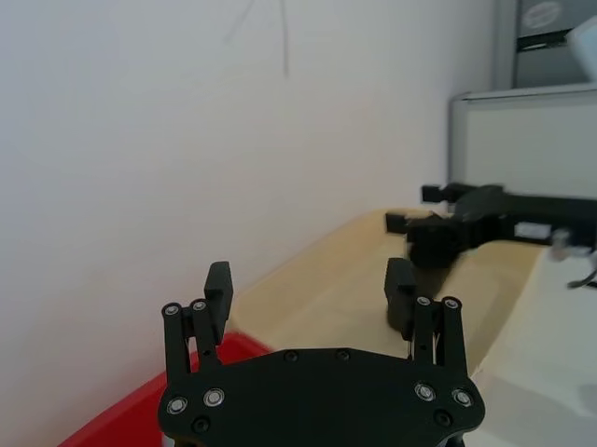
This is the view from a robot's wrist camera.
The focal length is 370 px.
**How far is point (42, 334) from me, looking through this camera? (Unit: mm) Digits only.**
280

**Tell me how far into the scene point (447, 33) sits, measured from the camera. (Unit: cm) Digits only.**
74.5

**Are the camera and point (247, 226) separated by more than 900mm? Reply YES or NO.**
NO

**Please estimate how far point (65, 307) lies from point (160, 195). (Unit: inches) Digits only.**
4.7

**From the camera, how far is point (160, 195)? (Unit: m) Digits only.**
0.334

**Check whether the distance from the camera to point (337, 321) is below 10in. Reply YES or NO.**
NO

